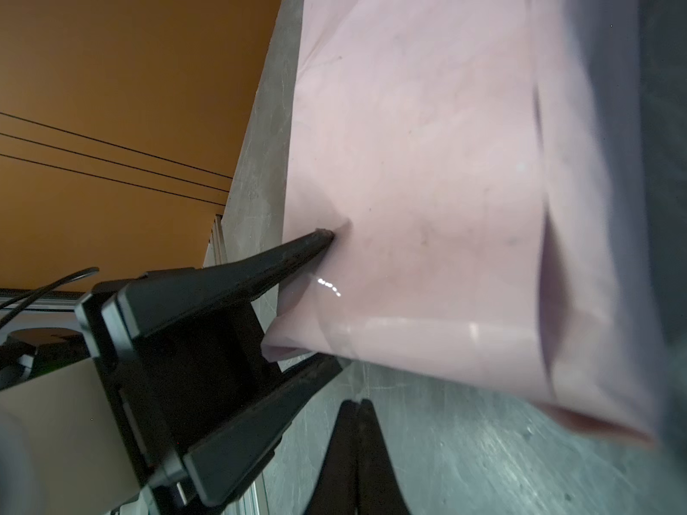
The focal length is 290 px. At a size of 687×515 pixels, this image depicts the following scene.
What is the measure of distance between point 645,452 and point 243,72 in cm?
71.9

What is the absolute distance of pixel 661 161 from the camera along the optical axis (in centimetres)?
9.2

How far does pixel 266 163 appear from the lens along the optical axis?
0.456 m

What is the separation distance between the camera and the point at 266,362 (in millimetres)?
159

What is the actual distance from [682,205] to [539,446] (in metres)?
0.094

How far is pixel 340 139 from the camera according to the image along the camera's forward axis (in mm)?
120

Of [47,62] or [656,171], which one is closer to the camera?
[656,171]

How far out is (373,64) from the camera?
99 mm

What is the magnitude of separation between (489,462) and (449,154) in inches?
5.15

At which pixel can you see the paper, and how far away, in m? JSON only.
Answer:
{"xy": [421, 178], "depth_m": 0.075}

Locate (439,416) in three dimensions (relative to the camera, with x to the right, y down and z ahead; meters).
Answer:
(0.050, 0.078, 0.152)

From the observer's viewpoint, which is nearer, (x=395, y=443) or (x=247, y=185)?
(x=395, y=443)

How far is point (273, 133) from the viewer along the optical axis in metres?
0.450

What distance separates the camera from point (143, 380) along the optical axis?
0.114m

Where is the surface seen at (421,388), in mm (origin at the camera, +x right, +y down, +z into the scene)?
(44, 69, 163)

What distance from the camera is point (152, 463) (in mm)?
117

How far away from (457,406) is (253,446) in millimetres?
96

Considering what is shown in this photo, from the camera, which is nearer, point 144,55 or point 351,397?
point 351,397
